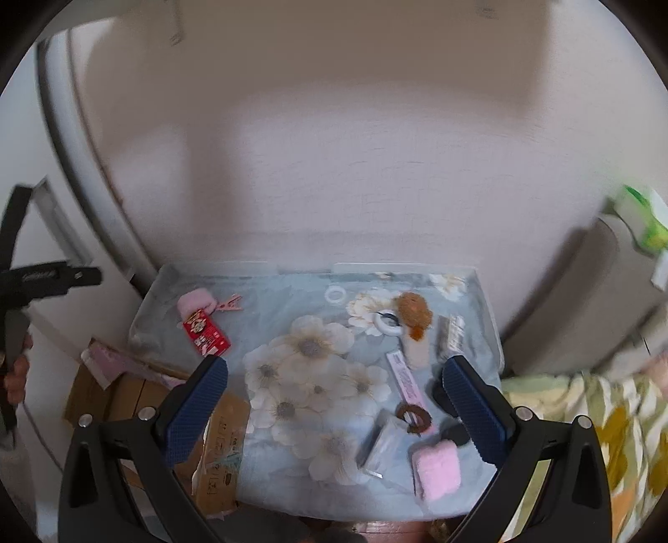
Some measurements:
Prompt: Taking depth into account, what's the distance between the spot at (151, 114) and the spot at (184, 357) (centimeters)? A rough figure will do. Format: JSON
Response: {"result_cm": 42}

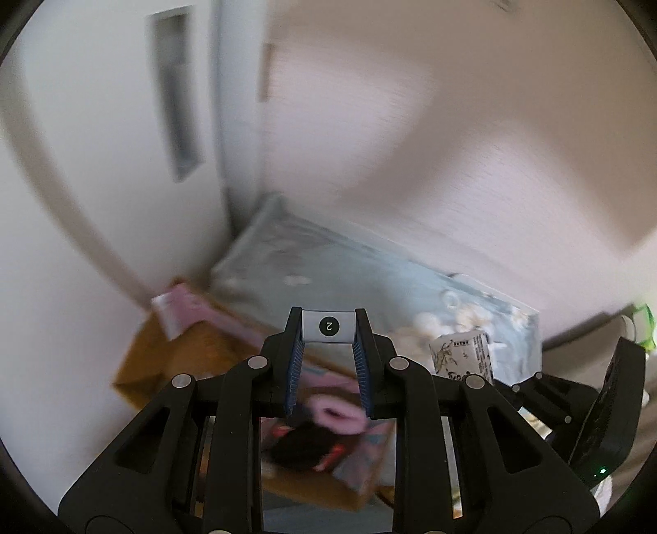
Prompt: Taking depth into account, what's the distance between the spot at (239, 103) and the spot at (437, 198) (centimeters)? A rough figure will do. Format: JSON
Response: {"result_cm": 34}

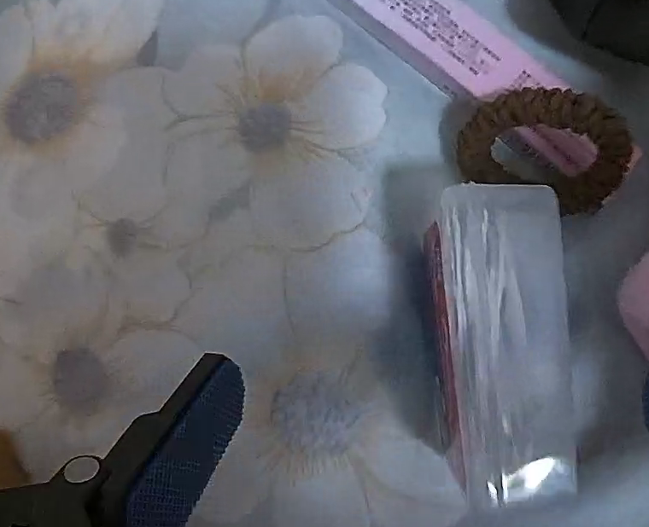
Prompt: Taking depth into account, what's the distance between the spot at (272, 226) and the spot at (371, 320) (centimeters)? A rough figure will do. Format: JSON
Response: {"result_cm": 5}

